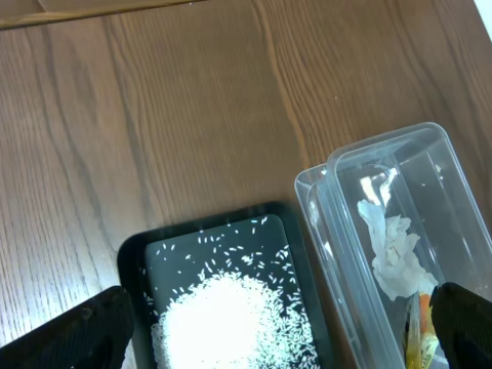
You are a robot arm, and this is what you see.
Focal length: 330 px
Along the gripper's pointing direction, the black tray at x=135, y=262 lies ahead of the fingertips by 21.6 cm.
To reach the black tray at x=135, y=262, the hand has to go left.
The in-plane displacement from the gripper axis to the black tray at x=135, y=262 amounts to 15.7 cm left and 16.3 cm down.
